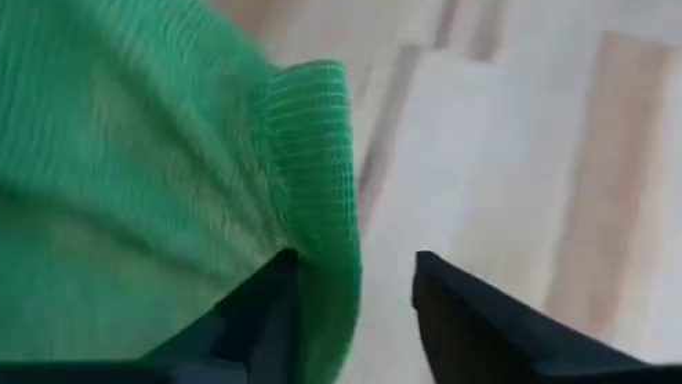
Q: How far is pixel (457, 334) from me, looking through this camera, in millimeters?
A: Approximately 81 mm.
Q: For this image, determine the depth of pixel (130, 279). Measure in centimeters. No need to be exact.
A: 17 cm from the camera.
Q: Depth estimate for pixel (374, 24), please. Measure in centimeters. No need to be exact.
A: Somewhere near 20 cm.
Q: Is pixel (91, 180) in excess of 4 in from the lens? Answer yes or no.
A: yes
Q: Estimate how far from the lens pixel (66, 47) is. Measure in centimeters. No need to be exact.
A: Pixel (66, 47) sits about 16 cm away.
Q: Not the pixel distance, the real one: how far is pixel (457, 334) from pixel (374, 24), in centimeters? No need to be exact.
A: Best guess: 16 cm.
